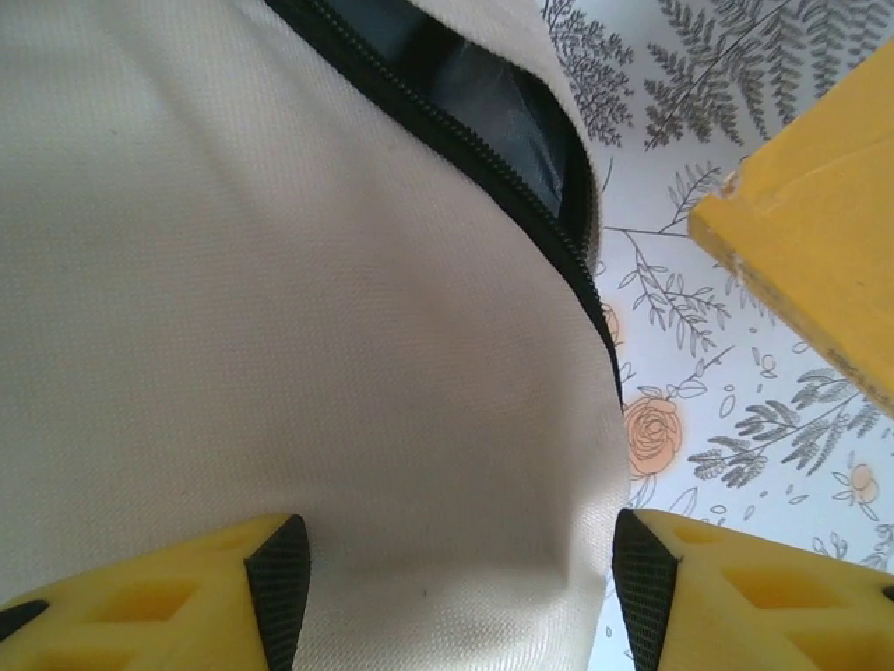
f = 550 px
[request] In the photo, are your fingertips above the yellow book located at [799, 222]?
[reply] No.
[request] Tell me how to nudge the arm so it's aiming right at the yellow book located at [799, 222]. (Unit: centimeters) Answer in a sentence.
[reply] The planar move that aligns the end effector with the yellow book located at [799, 222] is 6.6 centimetres to the right and 4.6 centimetres up.
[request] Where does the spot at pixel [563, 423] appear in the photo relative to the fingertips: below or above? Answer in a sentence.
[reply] In the photo, the spot at pixel [563, 423] is above the fingertips.
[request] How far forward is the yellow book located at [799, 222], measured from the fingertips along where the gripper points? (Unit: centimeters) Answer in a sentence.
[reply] The gripper's remaining advance to be level with the yellow book located at [799, 222] is 3.5 centimetres.
